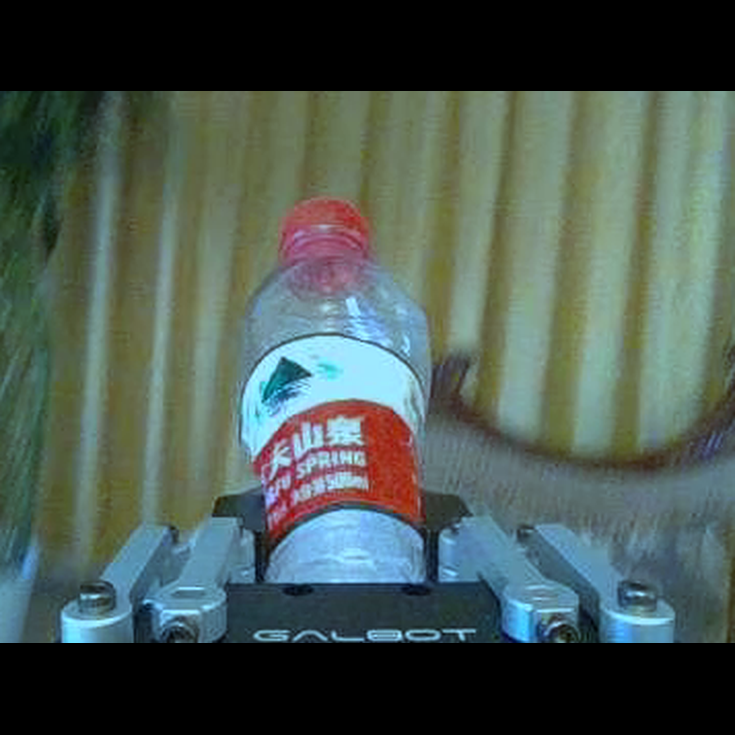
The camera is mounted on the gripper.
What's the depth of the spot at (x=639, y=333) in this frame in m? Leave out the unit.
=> 1.9
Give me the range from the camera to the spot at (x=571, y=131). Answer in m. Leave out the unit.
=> 1.9
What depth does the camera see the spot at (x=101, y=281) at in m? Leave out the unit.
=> 2.0
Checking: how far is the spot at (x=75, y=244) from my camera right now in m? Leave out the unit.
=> 2.0
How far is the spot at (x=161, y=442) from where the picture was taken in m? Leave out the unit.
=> 2.0
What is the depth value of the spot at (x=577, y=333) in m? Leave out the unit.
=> 2.0
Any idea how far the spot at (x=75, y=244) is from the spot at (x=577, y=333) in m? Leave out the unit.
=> 1.3
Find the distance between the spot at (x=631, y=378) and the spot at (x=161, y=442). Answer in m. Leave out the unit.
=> 1.2
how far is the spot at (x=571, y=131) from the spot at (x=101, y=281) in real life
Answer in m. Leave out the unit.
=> 1.2
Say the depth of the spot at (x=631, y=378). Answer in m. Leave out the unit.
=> 2.0
